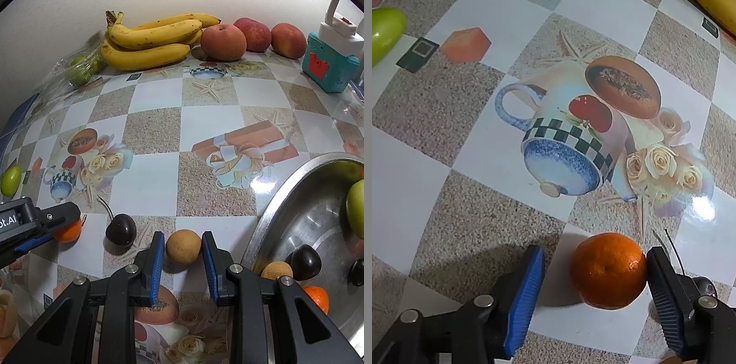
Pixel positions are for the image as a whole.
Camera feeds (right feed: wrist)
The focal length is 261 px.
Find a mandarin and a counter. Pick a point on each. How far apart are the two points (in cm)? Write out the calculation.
Mandarin: pixel (608, 270), depth ≈ 10.6 cm
Counter: pixel (389, 190), depth ≈ 10.6 cm
Gap in the image plane ≈ 11.8 cm
Depth gap = 10.6 − 10.6 = 0.0 cm
Straight-line distance = √(gap in the image plane² + depth gap²) = √(11.8² + 0.0²) = 11.8 cm
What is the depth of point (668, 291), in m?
0.086
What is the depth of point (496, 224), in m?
0.123
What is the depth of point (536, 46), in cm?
14.4
